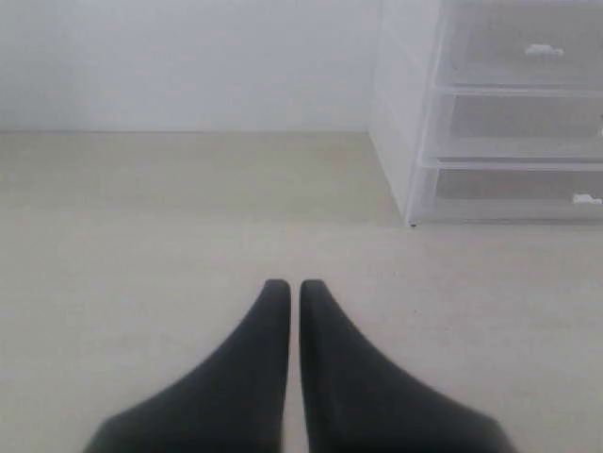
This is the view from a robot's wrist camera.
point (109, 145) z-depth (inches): 25
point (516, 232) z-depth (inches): 19
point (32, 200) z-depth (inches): 20
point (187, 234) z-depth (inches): 18
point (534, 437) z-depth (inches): 11
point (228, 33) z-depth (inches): 24
